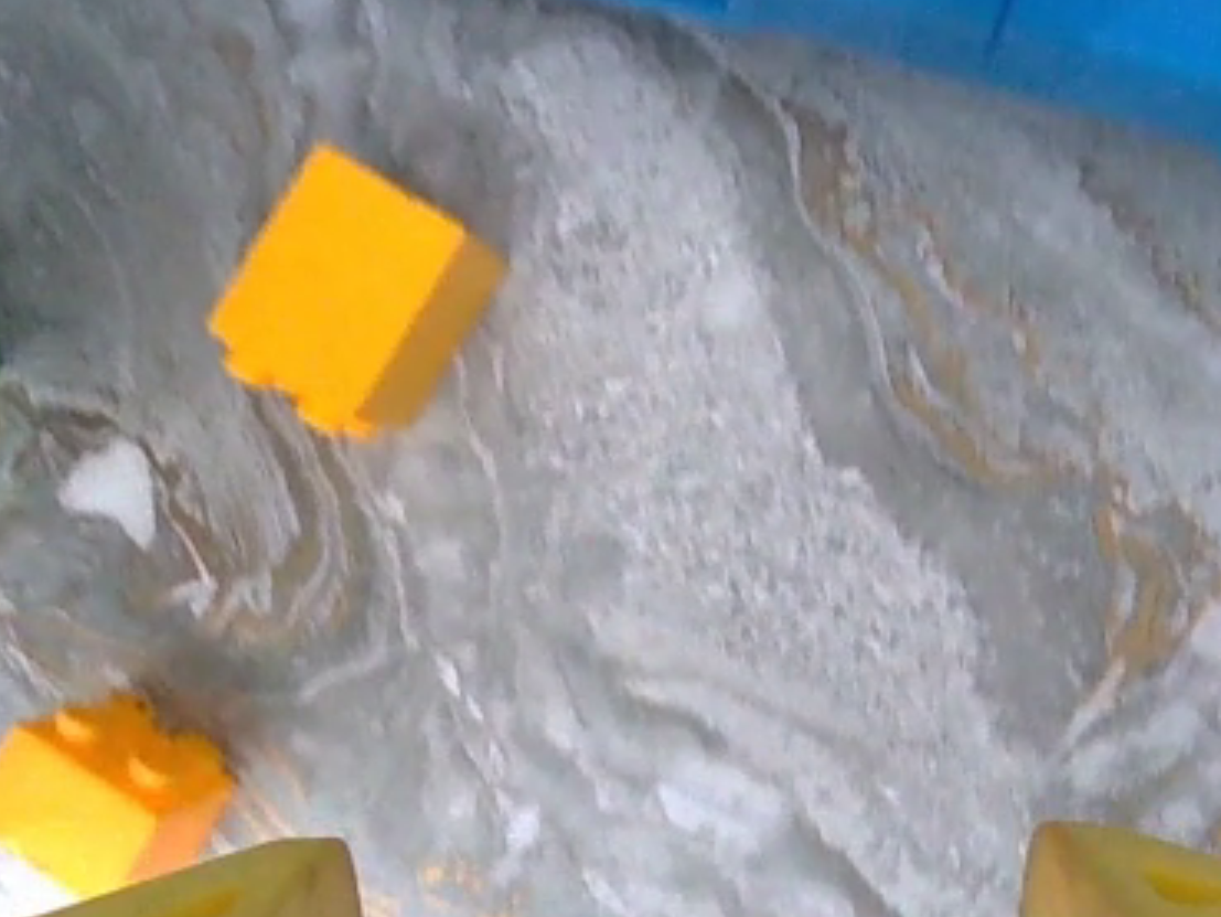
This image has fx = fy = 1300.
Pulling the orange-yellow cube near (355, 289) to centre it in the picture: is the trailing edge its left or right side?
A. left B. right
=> A
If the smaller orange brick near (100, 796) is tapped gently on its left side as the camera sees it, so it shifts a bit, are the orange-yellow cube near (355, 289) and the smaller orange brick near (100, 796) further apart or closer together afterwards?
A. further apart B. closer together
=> B
